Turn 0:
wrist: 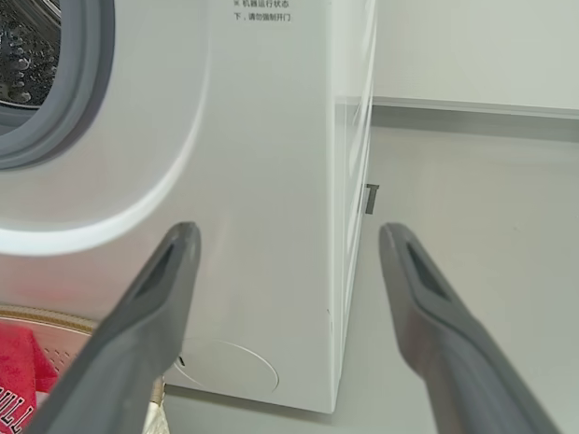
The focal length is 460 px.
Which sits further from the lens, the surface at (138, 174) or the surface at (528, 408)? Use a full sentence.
For the surface at (528, 408) versus the surface at (138, 174), the deeper object is the surface at (138, 174).
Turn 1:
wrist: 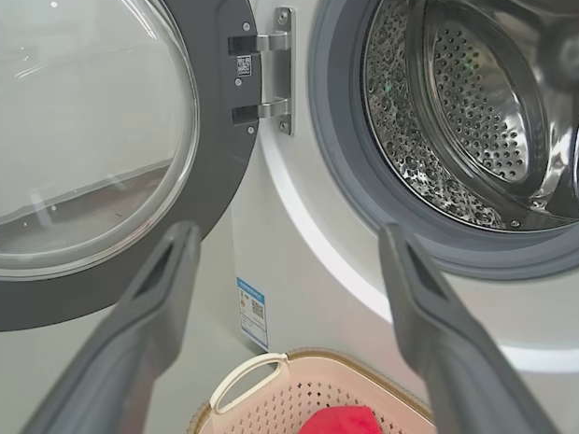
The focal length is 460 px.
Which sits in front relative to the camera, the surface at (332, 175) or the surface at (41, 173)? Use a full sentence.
The surface at (332, 175) and the surface at (41, 173) differ in depth, and the closer of them is the surface at (41, 173).
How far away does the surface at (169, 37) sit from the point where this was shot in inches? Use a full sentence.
The z-distance from the camera to the surface at (169, 37) is 14.5 inches.
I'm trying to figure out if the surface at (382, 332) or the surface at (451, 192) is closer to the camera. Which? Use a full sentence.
In this photo, of the surface at (382, 332) and the surface at (451, 192), the one closer to the camera is the surface at (382, 332).
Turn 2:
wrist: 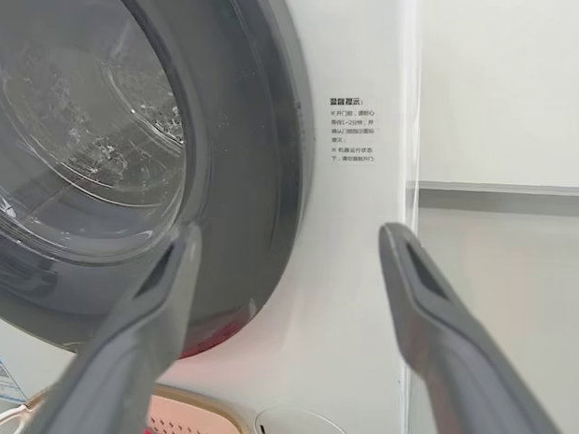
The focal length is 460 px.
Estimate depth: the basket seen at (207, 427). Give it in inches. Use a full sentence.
The estimated depth of the basket seen at (207, 427) from the camera is 18.9 inches.
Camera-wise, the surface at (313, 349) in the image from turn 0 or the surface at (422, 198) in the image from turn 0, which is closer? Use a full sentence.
Depth-wise, of the surface at (313, 349) in the image from turn 0 and the surface at (422, 198) in the image from turn 0, the nearer is the surface at (313, 349) in the image from turn 0.
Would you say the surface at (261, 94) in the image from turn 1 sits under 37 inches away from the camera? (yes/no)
Yes
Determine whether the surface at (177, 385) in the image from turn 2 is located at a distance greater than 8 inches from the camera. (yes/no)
Yes
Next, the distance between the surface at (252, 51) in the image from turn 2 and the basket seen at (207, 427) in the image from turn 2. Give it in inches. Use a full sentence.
Measured in 3D, the distance from the surface at (252, 51) in the image from turn 2 to the basket seen at (207, 427) in the image from turn 2 is 15.6 inches.
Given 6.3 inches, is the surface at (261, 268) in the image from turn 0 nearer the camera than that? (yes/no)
No
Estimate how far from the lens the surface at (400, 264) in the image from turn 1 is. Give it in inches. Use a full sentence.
The z-distance from the camera to the surface at (400, 264) in the image from turn 1 is 3.6 inches.
